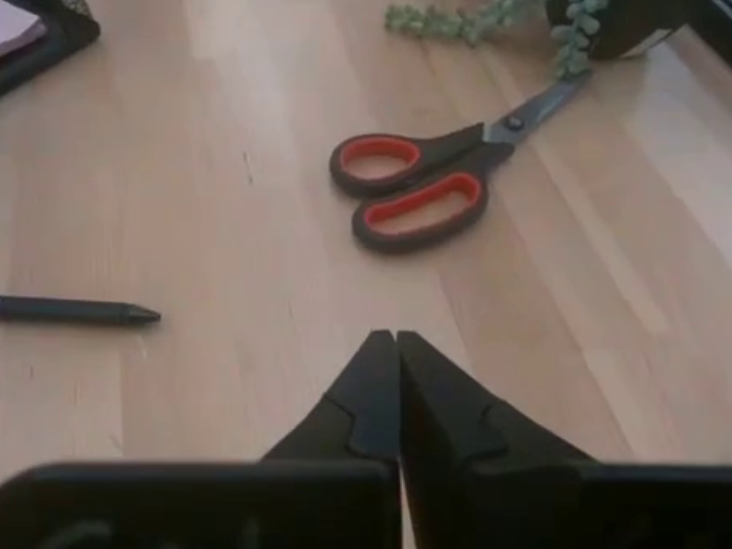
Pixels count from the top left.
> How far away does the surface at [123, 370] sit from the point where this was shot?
around 20.6 cm
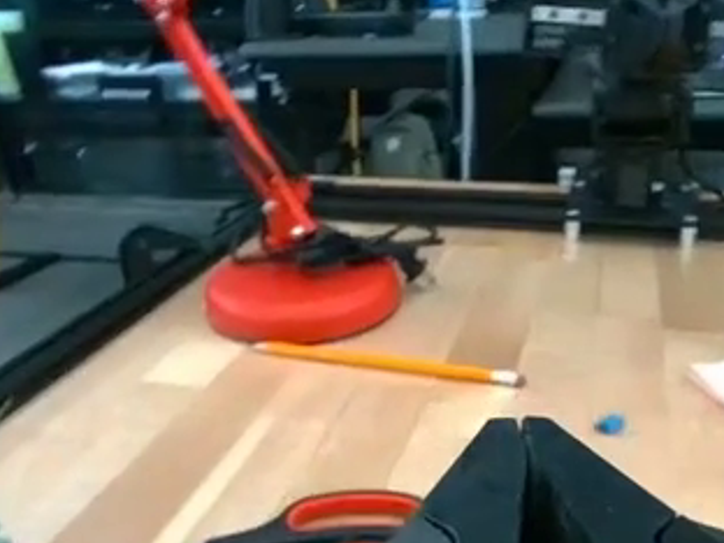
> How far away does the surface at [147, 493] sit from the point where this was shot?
around 38.2 cm
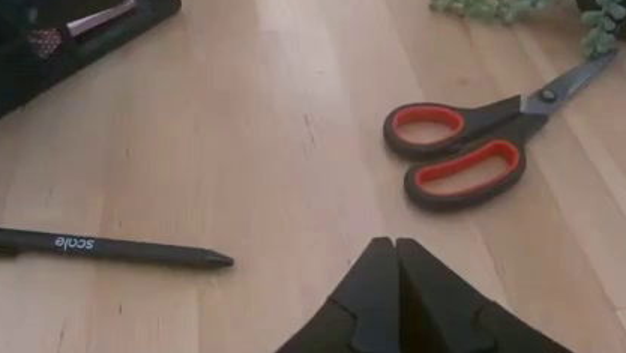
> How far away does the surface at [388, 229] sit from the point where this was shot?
around 24.5 cm
